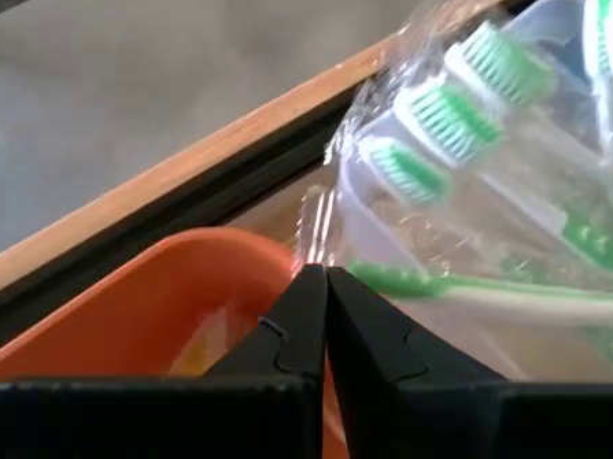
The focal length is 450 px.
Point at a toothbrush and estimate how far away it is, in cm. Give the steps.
Location: (561, 307)
Endpoints: (530, 322), (534, 285)
Size in the image = √((534 - 530)² + (322 - 285)²) = 37 px
True size ≈ 1.0 cm
Distance from the camera = focal length × true size / size in the image = 450 × 1.0 / 37 = 12.2 cm
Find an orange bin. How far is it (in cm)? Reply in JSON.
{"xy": [119, 333], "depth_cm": 13.1}
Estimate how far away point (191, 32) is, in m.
1.29
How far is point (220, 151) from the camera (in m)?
0.20
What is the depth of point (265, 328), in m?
0.07
